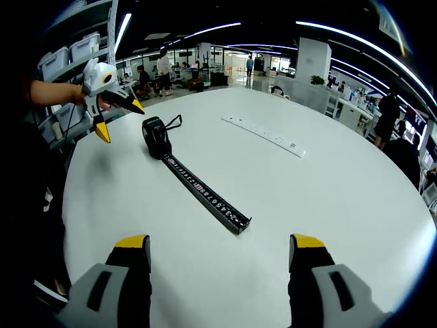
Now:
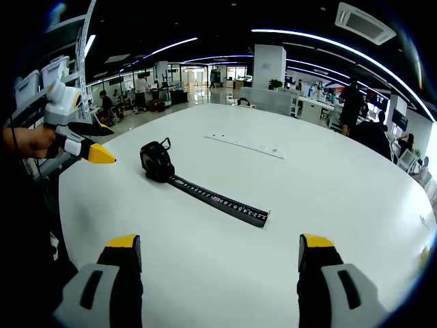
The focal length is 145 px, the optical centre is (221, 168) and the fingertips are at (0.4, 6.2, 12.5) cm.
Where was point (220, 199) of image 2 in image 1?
[203, 188]
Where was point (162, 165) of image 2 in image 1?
[157, 141]
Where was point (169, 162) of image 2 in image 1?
[166, 139]
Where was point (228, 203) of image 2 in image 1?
[209, 195]
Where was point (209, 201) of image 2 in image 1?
[191, 188]
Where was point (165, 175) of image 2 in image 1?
[160, 152]
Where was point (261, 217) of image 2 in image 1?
[238, 222]
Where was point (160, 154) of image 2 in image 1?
[155, 129]
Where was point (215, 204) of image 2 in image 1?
[195, 193]
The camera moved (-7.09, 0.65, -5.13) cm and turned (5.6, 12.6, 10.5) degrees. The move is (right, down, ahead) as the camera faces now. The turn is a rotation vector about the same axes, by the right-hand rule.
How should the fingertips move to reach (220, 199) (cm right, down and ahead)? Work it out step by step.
Match in image 1: (203, 188)
Lens distortion: small
Without the rotation = (203, 188) rotated by (-5.6, -12.6, -10.5) degrees = (174, 210)
Parallax in x = 174 - 220 = -46 px
Pixels from centre = 174 - 221 = -47 px
Depth = (focal length * move right - pixels from centre * move ahead) / parallax = (145 * (-7.09) - (-47) * (-5.13)) / (-46) = (-1028.05 - 241.11) / (-46) = -1269.16 / (-46) = 27.6 cm
Right of the camera = (x - centre x) * depth / focal length = (220 - 221) * 27.6 / 145 = -0.2 cm
Down from the camera = (y - centre y) * depth / focal length = (199 - 168) * 27.6 / 145 = 5.9 cm
From the fingertips = (right, down, depth) - fingertips = (-0.2, 5.9, 27.6) - (0.4, 6.2, 12.5) = (-0.6, -0.3, 15.1) cm
Between the fingers? no
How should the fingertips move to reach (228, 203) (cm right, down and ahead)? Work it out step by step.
Match in image 1: (209, 195)
Lens distortion: small
Without the rotation = (209, 195) rotated by (-5.6, -12.6, -10.5) degrees = (182, 216)
Parallax in x = 182 - 228 = -46 px
Pixels from centre = 182 - 221 = -39 px
Depth = (focal length * move right - pixels from centre * move ahead) / parallax = (145 * (-7.09) - (-39) * (-5.13)) / (-46) = (-1028.05 - 200.07) / (-46) = -1228.12 / (-46) = 26.7 cm
Right of the camera: about 1.3 cm
Down from the camera: about 6.6 cm
From the fingertips = (right, down, depth) - fingertips = (1.3, 6.6, 26.7) - (0.4, 6.2, 12.5) = (0.9, 0.4, 14.2) cm
Between the fingers? no
